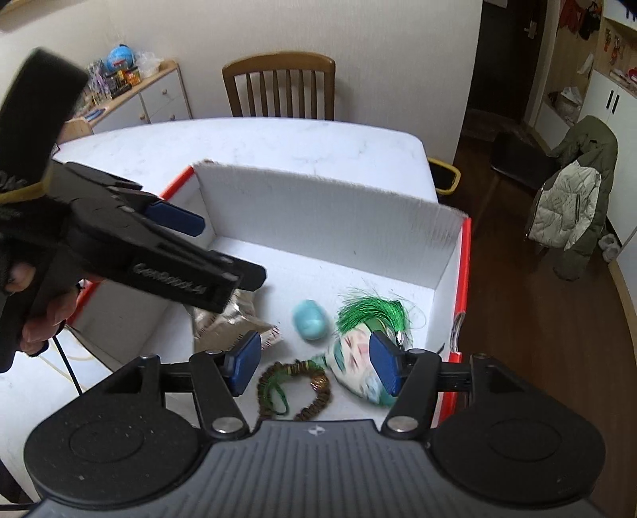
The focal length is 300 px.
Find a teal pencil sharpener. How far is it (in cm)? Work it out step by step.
Location: (311, 325)
Edge pixels: (301, 302), (319, 339)
Span in the image = sqrt((319 - 301)**2 + (339 - 302)**2) = 41 px
Physical span ~ 3.9 cm
Distance = focal length * physical span / span in the image = 300 * 3.9 / 41 = 28.5 cm
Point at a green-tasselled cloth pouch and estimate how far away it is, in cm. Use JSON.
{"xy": [358, 367], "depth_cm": 21.5}
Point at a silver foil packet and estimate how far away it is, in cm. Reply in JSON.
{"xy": [227, 323], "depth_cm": 25.4}
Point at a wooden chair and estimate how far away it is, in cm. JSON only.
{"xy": [278, 62], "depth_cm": 93.6}
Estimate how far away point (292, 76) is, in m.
1.008
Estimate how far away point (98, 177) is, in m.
0.159
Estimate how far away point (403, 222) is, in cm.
25.3
